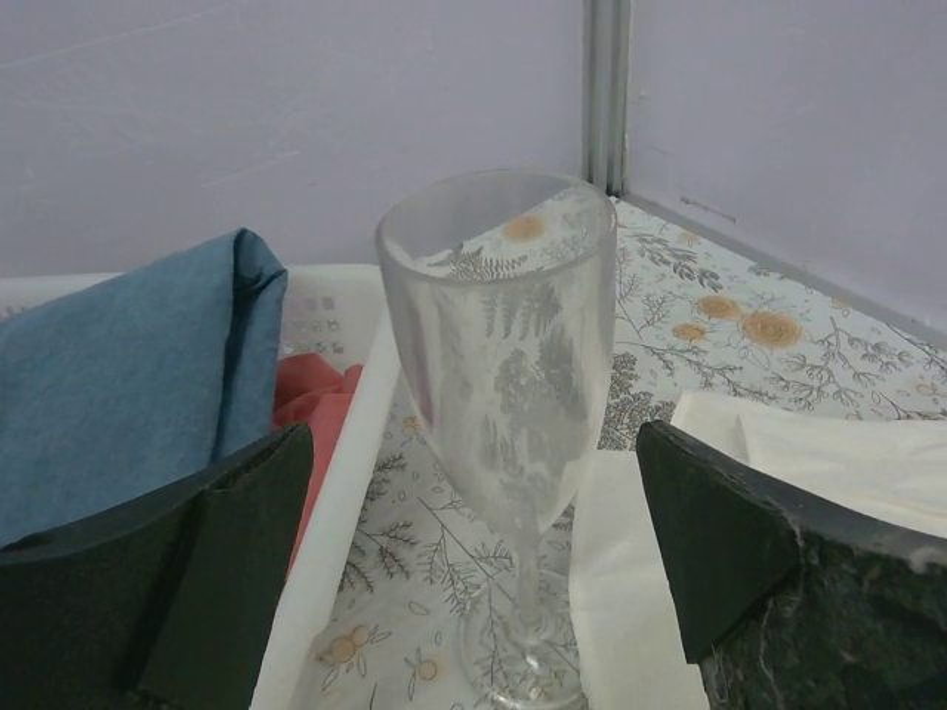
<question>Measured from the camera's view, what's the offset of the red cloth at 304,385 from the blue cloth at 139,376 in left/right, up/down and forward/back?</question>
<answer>right: 0.054 meters, down: 0.006 meters, forward: 0.062 meters</answer>
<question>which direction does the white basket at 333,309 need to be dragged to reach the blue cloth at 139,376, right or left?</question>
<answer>left</answer>
